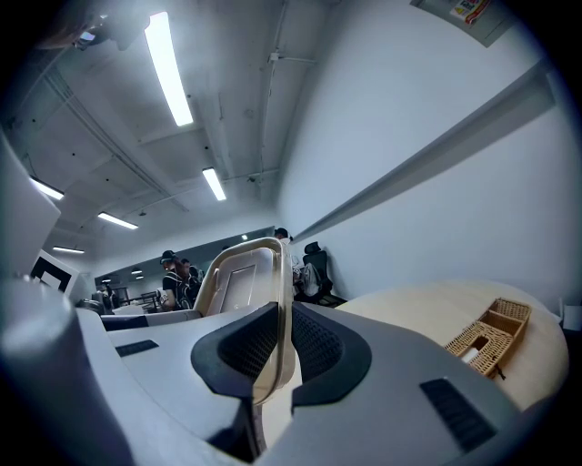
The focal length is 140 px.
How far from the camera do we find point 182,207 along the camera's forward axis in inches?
135.21

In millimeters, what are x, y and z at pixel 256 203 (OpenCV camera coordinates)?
(-1071, -940, 4358)

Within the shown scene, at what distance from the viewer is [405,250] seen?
3.249 feet

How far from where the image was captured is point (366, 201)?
1284 millimetres

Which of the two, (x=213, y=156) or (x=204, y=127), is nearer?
(x=204, y=127)

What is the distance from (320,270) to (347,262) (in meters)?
0.497

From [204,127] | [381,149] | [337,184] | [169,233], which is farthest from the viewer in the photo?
[169,233]

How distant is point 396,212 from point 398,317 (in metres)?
0.892

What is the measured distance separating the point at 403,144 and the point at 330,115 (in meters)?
0.869

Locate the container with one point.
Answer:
[245,282]

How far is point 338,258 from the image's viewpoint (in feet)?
6.623

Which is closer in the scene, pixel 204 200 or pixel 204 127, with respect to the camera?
pixel 204 127

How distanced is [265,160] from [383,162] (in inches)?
93.82

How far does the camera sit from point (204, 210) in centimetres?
387.7

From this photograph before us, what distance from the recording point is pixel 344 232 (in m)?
1.762

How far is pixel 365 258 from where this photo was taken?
149.9 cm

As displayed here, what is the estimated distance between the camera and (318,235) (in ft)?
8.013

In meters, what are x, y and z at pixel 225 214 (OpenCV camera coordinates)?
(-2.014, -0.559, 4.035)
